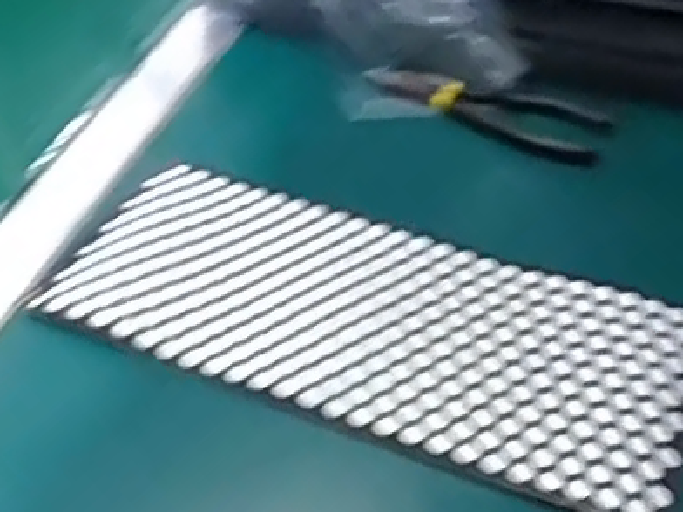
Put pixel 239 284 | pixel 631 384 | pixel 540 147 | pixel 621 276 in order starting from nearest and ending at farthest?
pixel 631 384 → pixel 239 284 → pixel 540 147 → pixel 621 276

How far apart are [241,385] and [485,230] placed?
0.370m

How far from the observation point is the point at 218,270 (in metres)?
0.531

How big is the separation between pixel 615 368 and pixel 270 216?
0.202 meters

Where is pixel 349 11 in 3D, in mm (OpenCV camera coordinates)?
(5, -157, 650)

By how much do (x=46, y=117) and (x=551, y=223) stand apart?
0.764 metres

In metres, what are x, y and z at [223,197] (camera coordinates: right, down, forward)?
(-0.066, -0.033, 0.574)

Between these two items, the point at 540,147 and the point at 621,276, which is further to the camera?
the point at 621,276

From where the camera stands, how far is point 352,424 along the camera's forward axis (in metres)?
0.463

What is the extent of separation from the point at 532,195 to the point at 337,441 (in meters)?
0.355

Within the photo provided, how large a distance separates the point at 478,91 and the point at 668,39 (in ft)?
0.419

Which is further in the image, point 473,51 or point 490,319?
point 473,51

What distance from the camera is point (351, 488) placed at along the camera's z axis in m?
0.434

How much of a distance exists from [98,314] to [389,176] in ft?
1.171

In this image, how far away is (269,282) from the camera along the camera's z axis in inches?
20.76

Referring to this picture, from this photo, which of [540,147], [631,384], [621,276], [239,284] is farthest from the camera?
[621,276]

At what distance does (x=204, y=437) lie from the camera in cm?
45.1

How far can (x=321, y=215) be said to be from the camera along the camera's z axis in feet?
1.855

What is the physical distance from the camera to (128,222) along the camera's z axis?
559 millimetres

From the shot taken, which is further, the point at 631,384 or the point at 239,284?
the point at 239,284

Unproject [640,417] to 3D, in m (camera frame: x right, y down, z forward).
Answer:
(0.136, 0.073, 0.464)

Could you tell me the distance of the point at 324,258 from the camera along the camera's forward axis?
21.46 inches

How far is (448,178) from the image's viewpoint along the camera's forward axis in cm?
78.6
